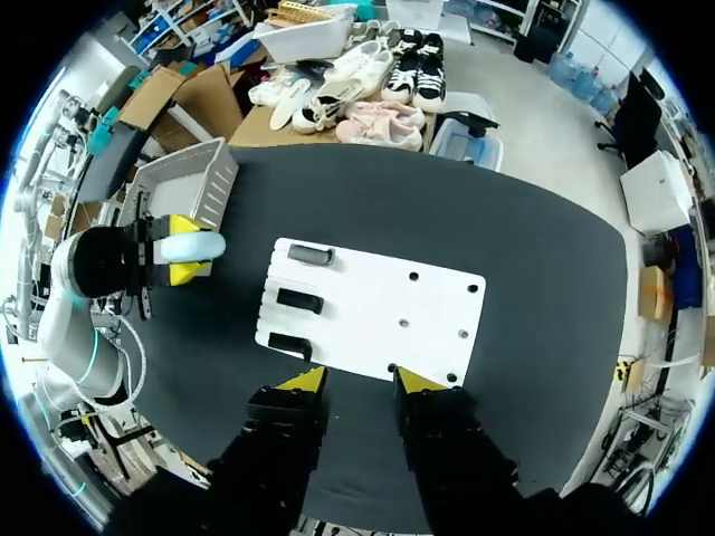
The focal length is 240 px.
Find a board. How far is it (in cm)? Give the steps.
Position in the image: (374, 312)
Endpoints: (357, 373), (381, 254)
Span in the image = sqrt((381 - 357)**2 + (373 - 254)**2) = 121 px
True span ~ 16.0 cm
Distance from the camera = focal length * true span / span in the image = 240 * 16.0 / 121 = 31.7 cm
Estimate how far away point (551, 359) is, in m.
0.263
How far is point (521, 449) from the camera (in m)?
0.251
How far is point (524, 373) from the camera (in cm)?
26.8
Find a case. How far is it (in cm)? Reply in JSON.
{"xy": [194, 247], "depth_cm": 14.5}
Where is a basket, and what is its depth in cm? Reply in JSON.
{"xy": [186, 184], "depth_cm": 38.7}
